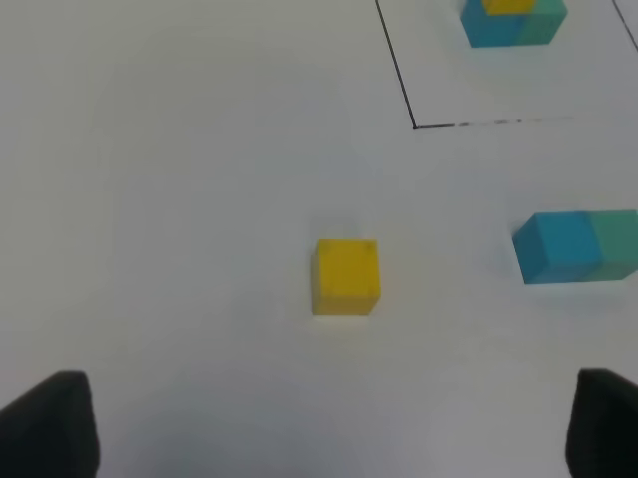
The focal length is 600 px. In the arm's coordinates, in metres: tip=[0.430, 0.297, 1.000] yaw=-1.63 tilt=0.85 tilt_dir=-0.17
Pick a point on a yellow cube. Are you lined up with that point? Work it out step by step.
Yellow cube: at (346, 288)
Where the gripper would land if lowered vertically: below the picture
Error right in the picture ≈ 0.042 m
Error up in the picture ≈ 0.115 m
Picture right, in the arm's axes = (cos(yaw), sin(yaw)) = (cos(-1.63), sin(-1.63)) = (-0.059, -0.998)
Picture up, in the arm's axes = (-sin(yaw), cos(yaw)) = (0.998, -0.059)
Move = error right × picture right + error up × picture up = 0.042 × (-0.059, -0.998) + 0.115 × (0.998, -0.059) = (0.112, -0.049) m
New position = tip + move = (0.430, 0.297) + (0.112, -0.049) = (0.542, 0.248) m
Length of the move = √(0.112² + (-0.049)²) = 0.122 m
Lined up (within 0.02 m)? 0.122 ≥ 0.02, so no
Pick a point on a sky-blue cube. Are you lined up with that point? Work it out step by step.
Sky-blue cube: at (556, 248)
Where the gripper would land if lowered vertically: below the picture
Error right in the picture ≈ 0.192 m
Error up in the picture ≈ 0.152 m
Picture right, in the arm's axes = (cos(yaw), sin(yaw)) = (cos(-1.63), sin(-1.63)) = (-0.059, -0.998)
Picture up, in the arm's axes = (-sin(yaw), cos(yaw)) = (0.998, -0.059)
Move = error right × picture right + error up × picture up = 0.192 × (-0.059, -0.998) + 0.152 × (0.998, -0.059) = (0.140, -0.201) m
New position = tip + move = (0.430, 0.297) + (0.140, -0.201) = (0.570, 0.096) m
Length of the move = √(0.140² + (-0.201)²) = 0.245 m
Lined up (within 0.02 m)? 0.245 ≥ 0.02, so no
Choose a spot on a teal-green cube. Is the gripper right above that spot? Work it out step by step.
Teal-green cube: at (614, 226)
Where the gripper would land if lowered vertically: below the picture
Error right in the picture ≈ 0.239 m
Error up in the picture ≈ 0.170 m
Picture right, in the arm's axes = (cos(yaw), sin(yaw)) = (cos(-1.63), sin(-1.63)) = (-0.059, -0.998)
Picture up, in the arm's axes = (-sin(yaw), cos(yaw)) = (0.998, -0.059)
Move = error right × picture right + error up × picture up = 0.239 × (-0.059, -0.998) + 0.170 × (0.998, -0.059) = (0.156, -0.249) m
New position = tip + move = (0.430, 0.297) + (0.156, -0.249) = (0.586, 0.048) m
Length of the move = √(0.156² + (-0.249)²) = 0.294 m
Lined up (within 0.02 m)? 0.294 ≥ 0.02, so no
